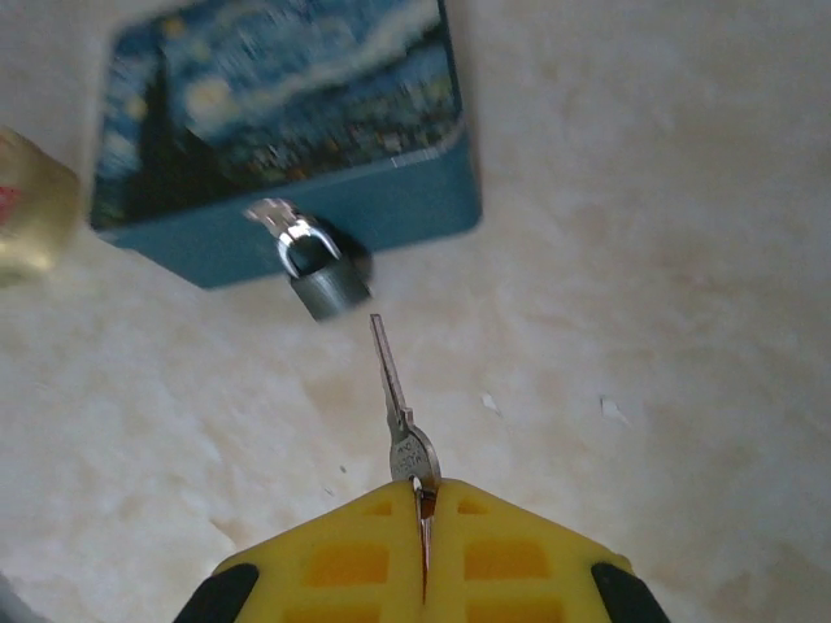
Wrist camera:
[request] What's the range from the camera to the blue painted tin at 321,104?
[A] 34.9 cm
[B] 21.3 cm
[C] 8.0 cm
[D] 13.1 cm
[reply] [B] 21.3 cm
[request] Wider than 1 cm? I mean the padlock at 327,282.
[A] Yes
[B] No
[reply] [A] Yes
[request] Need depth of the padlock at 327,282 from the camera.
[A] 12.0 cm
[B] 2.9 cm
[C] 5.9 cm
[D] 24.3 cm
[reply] [D] 24.3 cm
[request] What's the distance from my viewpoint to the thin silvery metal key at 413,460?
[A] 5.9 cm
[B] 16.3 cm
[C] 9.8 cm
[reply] [C] 9.8 cm
